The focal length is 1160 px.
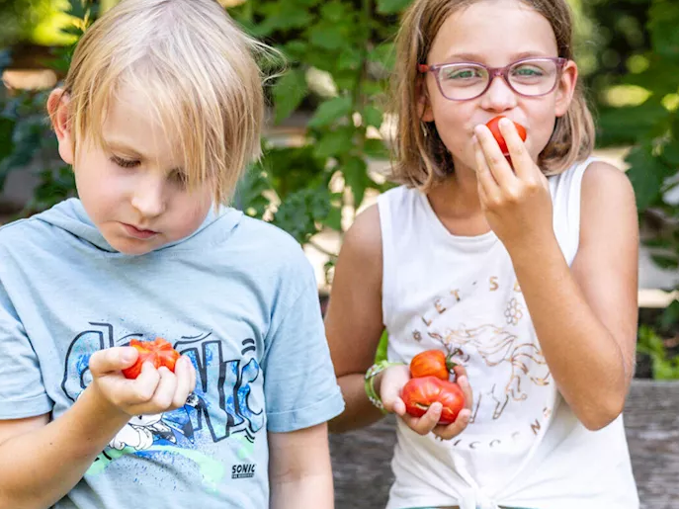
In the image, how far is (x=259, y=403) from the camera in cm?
147

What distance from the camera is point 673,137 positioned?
9.11ft

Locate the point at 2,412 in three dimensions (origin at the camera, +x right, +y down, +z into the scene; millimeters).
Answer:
(-398, 187, 1366)

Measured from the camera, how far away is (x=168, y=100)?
129 centimetres

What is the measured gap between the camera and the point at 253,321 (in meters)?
1.46

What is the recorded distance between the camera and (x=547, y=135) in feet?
5.44

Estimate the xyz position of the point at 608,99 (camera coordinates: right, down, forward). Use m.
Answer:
(3.35, -1.93, 14.53)

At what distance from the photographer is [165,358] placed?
3.95 ft

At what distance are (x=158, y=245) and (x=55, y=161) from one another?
166cm

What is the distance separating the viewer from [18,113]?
3.13 metres

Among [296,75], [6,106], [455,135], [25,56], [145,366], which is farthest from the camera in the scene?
[25,56]

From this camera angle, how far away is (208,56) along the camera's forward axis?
1.35 metres

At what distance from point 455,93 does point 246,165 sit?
0.35 m

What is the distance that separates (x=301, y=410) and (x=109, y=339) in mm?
266

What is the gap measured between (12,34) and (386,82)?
12.0m

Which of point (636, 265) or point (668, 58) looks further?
point (668, 58)

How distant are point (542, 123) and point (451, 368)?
0.38 metres

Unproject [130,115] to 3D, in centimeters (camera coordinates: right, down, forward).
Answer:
(-23, -16, 130)

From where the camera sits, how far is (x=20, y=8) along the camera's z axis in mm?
13367

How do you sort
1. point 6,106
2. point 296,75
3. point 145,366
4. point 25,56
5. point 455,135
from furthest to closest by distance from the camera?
point 25,56 > point 6,106 > point 296,75 > point 455,135 > point 145,366

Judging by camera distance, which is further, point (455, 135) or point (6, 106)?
point (6, 106)

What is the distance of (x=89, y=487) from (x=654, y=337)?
6.44 feet

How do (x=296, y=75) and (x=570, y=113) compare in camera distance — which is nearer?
(x=570, y=113)
